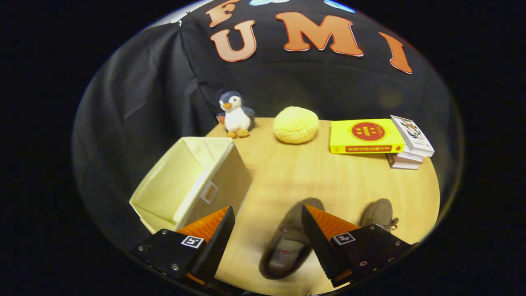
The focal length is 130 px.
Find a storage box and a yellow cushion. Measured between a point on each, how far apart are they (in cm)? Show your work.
Storage box: pixel (185, 181), depth ≈ 34.2 cm
Yellow cushion: pixel (296, 125), depth ≈ 41.6 cm
Difference across the image ≈ 39.0 cm
Depth difference = 41.6 − 34.2 = 7.4 cm
Total distance = √(difference across the image² + depth difference²) = √(39.0² + 7.4²) = 39.7 cm
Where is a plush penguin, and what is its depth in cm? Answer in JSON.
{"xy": [235, 114], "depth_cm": 51.9}
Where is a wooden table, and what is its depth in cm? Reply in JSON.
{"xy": [328, 181], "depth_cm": 33.0}
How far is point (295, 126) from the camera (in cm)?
41.7
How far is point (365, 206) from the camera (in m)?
0.24
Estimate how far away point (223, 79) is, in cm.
69.2
